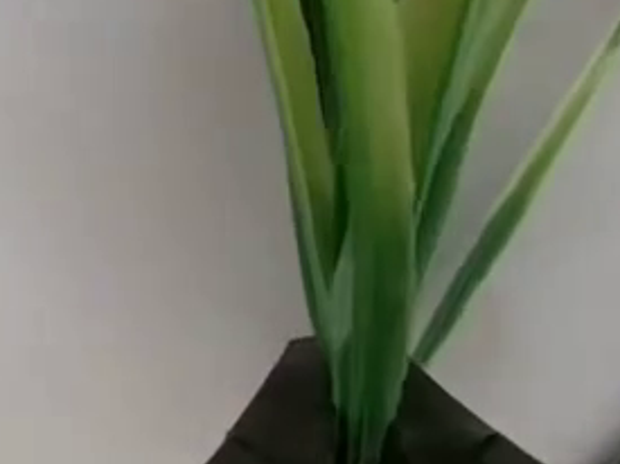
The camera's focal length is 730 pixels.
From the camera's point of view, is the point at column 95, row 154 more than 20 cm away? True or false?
false

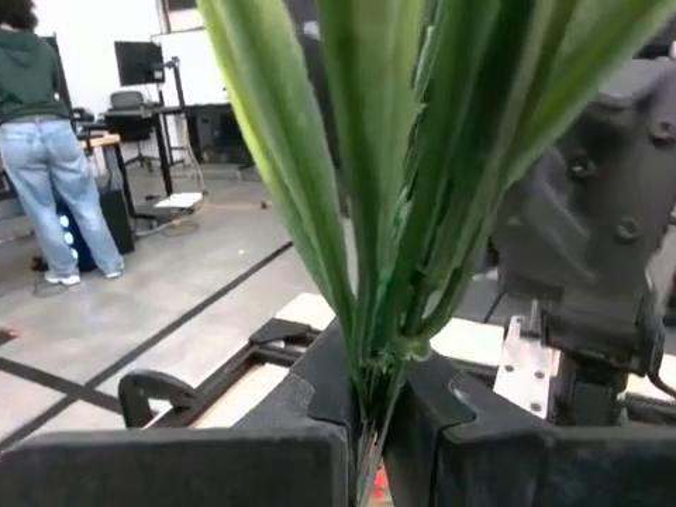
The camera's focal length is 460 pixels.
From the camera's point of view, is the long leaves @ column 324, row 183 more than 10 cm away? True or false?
false

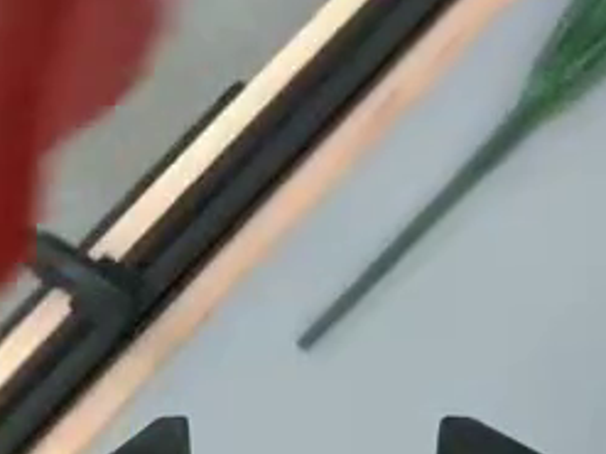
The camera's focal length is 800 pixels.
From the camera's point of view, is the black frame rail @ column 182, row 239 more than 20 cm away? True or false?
true

